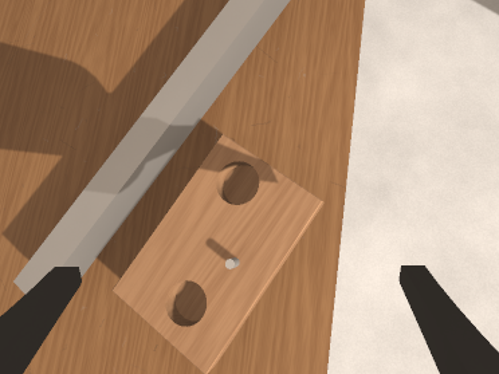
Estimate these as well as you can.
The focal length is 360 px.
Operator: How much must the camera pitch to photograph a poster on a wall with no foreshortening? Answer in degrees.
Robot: 75
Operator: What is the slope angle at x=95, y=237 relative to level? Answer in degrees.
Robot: 90
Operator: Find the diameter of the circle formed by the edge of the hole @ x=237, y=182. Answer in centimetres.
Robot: 2.1
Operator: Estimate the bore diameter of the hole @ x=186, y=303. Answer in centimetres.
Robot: 1.9
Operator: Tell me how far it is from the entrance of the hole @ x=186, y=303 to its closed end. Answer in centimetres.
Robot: 1.0
